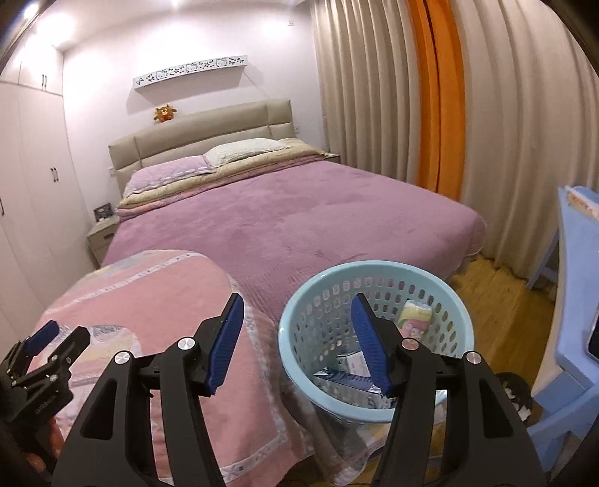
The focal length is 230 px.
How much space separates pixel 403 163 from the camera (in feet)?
5.58

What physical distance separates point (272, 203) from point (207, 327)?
1.05 metres

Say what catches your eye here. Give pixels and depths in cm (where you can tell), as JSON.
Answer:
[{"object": "beige padded headboard", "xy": [198, 131], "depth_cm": 177.7}, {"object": "purple-covered bed", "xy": [292, 217], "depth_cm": 94.2}, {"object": "blue-and-white carton", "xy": [350, 378], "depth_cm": 31.2}, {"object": "pastel yellow-and-pink packet", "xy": [416, 317], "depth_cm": 30.3}, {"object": "round light-blue perforated plastic basket", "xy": [329, 334], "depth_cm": 39.7}, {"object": "light-blue bench", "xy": [577, 270]}]

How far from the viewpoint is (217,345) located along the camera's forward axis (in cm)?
8.0

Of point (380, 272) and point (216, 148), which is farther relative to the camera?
point (216, 148)

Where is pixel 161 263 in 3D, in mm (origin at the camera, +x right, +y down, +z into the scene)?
(-271, 39, 391)

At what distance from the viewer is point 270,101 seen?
202.8 cm

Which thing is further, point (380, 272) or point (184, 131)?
point (184, 131)

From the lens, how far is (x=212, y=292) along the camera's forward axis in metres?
0.32

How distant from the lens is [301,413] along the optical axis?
0.35 m

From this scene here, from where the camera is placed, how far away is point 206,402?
184 mm

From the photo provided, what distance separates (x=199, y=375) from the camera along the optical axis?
6.5cm

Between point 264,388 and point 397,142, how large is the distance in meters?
1.99

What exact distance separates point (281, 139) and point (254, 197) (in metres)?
1.16

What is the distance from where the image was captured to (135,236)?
100.4 cm

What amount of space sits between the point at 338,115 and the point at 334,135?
0.26 metres

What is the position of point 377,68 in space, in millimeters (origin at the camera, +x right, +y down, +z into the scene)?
(661, -1503, 1478)

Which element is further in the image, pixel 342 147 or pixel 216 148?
pixel 342 147
